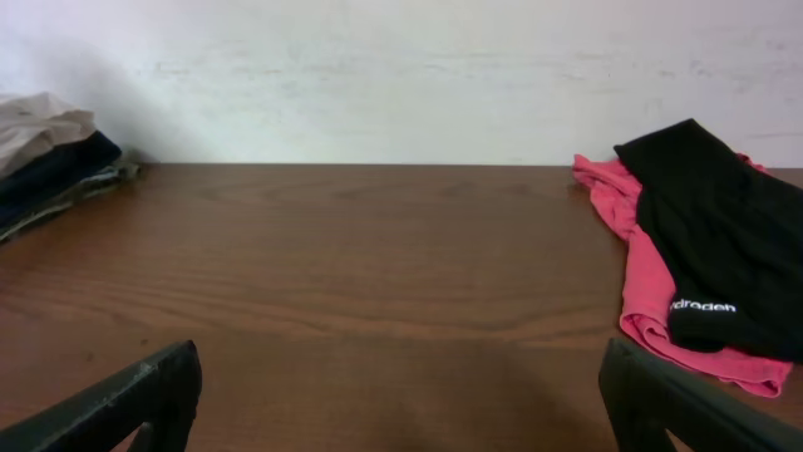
<question>In the direction the fingers point, how far is the cloth near [759, 374] ahead of the jaws? No need to be exact. Tell me briefly.</question>
<answer>Looks like 13 cm.</answer>
<question>From the jaws, how far left or right is the cloth near [759, 374]? No need to be exact. Tell me briefly.</question>
<answer>Approximately 24 cm to the right.</answer>
